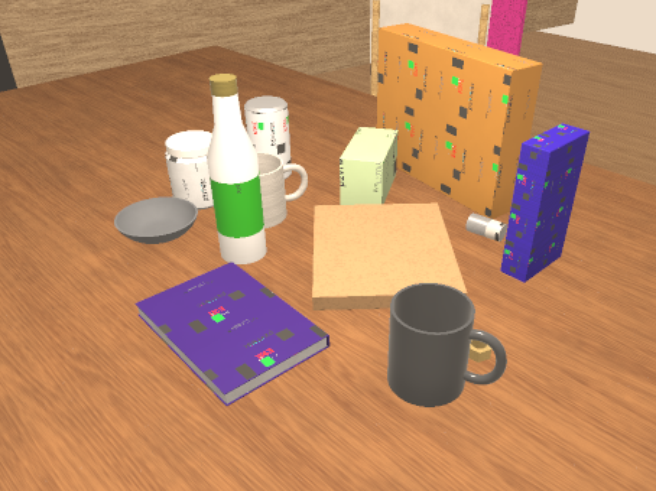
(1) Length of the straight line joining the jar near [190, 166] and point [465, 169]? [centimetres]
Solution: approximately 39.6 cm
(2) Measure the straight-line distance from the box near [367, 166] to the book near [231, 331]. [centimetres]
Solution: approximately 34.2 cm
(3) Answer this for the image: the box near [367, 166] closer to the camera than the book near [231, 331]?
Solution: no
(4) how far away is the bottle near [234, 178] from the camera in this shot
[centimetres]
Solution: approximately 72.7 cm
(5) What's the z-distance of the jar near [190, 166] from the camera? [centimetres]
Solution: approximately 87.4 cm
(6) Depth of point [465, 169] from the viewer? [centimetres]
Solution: approximately 88.5 cm
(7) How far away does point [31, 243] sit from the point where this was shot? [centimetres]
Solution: approximately 84.7 cm
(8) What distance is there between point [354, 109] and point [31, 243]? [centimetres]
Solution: approximately 68.8 cm
